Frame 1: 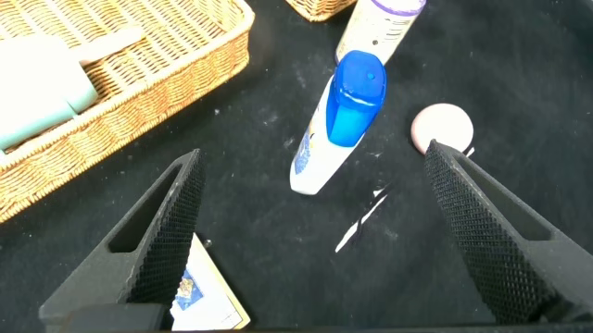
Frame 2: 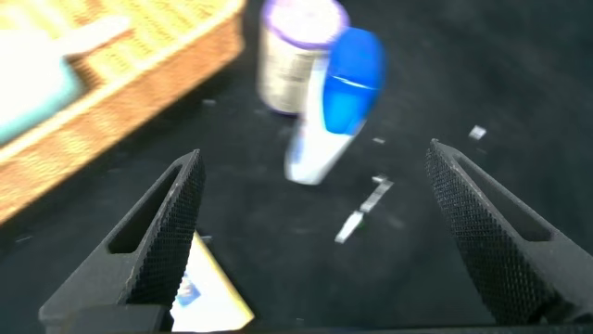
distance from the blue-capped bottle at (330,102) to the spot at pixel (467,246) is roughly 10.5 cm
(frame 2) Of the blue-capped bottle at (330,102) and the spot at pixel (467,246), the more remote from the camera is the blue-capped bottle at (330,102).
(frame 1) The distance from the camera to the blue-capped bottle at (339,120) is 18.8 cm.
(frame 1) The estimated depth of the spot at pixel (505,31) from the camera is 48.4 cm.
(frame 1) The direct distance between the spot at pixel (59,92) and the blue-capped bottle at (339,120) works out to 24.4 cm.
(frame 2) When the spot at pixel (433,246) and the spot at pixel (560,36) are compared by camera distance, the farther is the spot at pixel (560,36).
